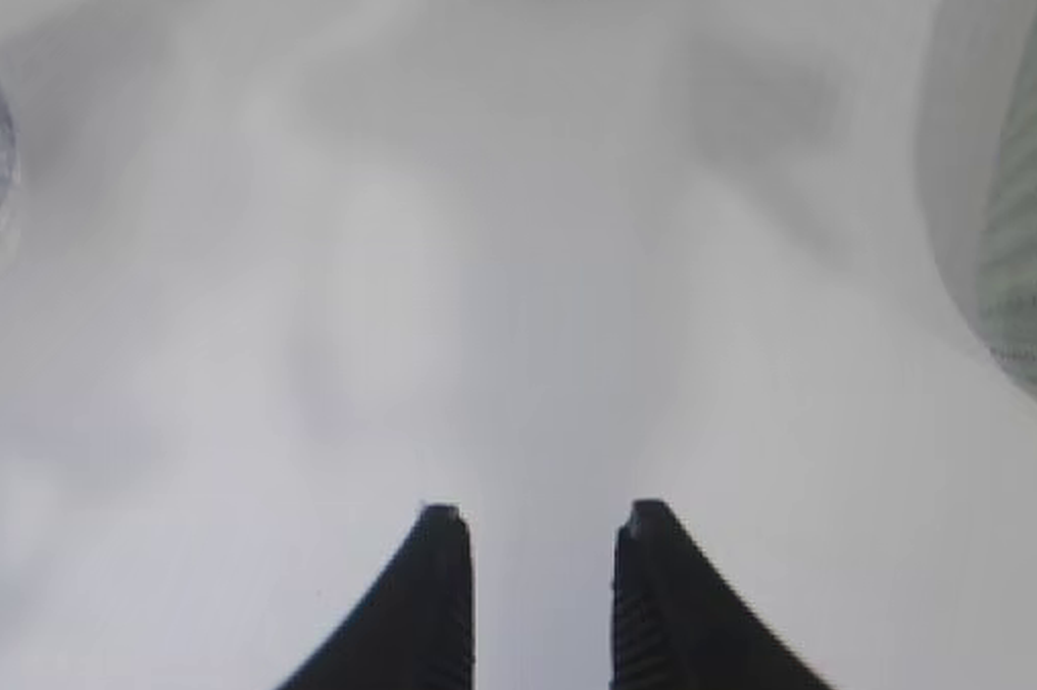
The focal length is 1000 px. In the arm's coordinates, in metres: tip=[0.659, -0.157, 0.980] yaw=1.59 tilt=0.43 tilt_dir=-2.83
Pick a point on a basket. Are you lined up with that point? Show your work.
Basket: at (1033, 219)
Where the gripper would land: (605, 395)
Error right in the image ≈ 0.099 m
Error up in the image ≈ 0.047 m
Image right, in the arm's axes = (cos(yaw), sin(yaw)) = (cos(1.59), sin(1.59)) = (-0.019, 1.000)
Image up, in the arm's axes = (-sin(yaw), cos(yaw)) = (-1.000, -0.019)
Move = error right × image right + error up × image up = 0.099 × (-0.019, 1.000) + 0.047 × (-1.000, -0.019) = (-0.049, 0.098) m
Goal = tip + move = (0.659, -0.157) + (-0.049, 0.098) = (0.610, -0.059) m
Distance to move = √((-0.049)² + 0.098²) = 0.110 m
Lined up (within 0.02 m)? 0.110 ≥ 0.02, so no
